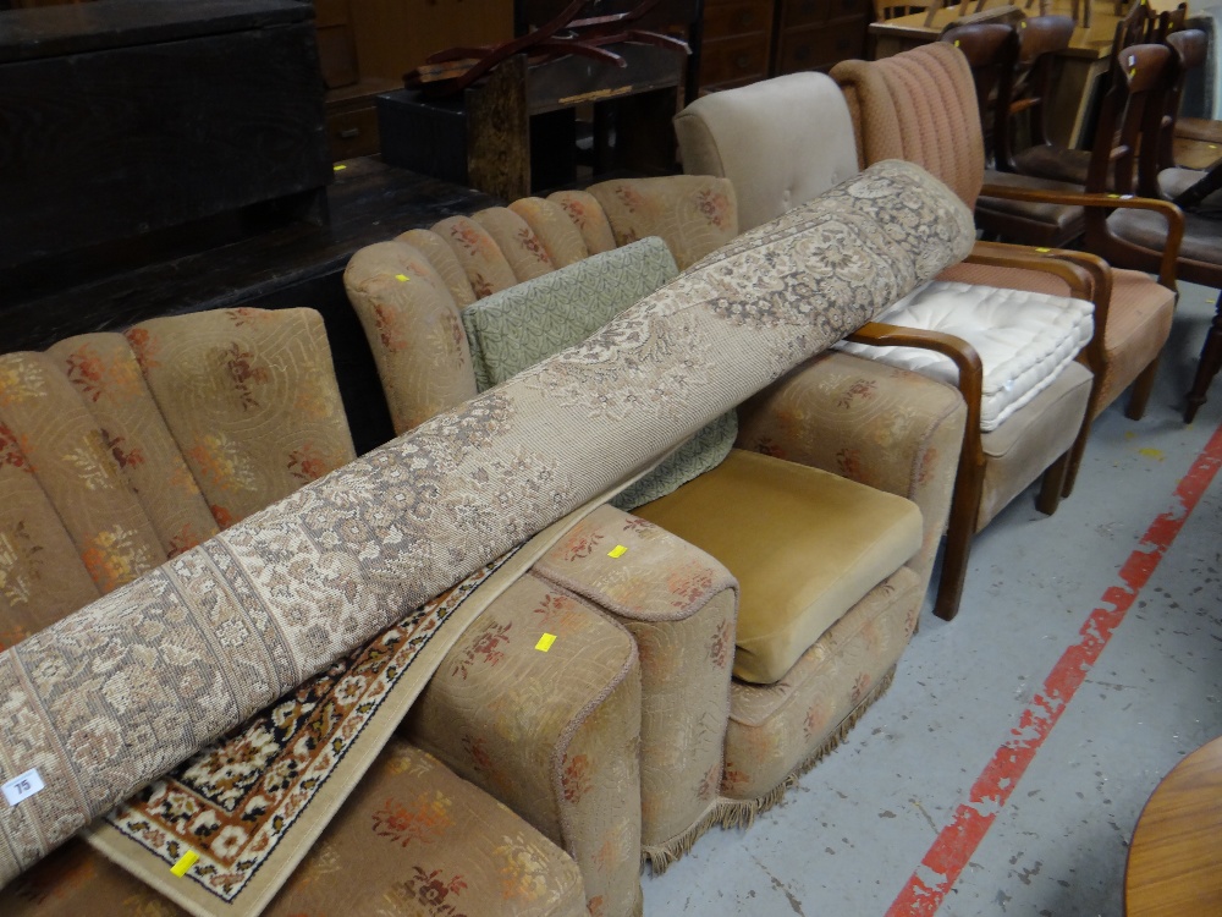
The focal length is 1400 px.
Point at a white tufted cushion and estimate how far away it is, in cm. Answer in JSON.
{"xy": [996, 336], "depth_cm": 282.8}
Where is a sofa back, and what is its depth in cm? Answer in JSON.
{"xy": [505, 259], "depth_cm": 244.4}
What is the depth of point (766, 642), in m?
2.219
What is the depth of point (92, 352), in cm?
199.1
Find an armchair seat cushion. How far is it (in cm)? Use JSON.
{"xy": [790, 549], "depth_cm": 236.9}
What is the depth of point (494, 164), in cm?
264.9
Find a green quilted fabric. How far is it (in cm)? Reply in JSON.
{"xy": [570, 324], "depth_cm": 242.2}
